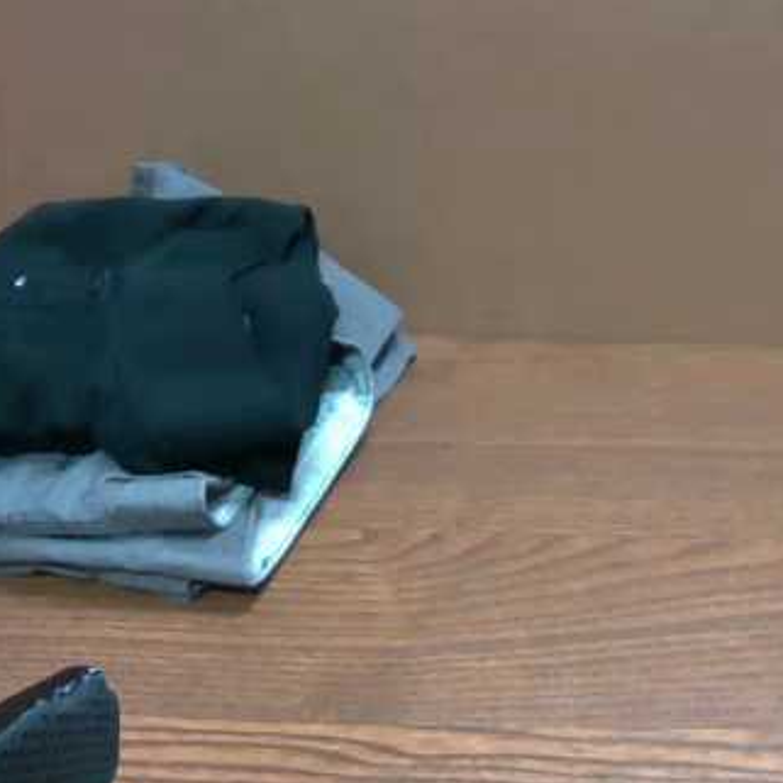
| the dark garment at (130, 337) L/R of the gripper | left |
| jaw tips to the dark garment at (130, 337) forward along the approach axis (metres) | 0.29 |
